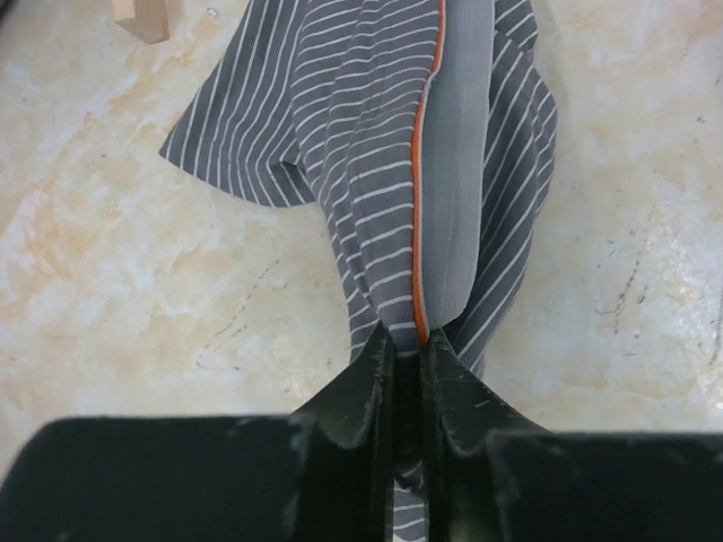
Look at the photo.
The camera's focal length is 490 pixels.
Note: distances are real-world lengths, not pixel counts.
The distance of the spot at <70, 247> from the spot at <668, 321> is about 296 millimeters.
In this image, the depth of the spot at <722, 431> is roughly 182 millimeters.
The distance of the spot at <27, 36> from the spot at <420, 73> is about 242 millimeters.
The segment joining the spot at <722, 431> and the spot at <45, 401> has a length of 329 millimeters.
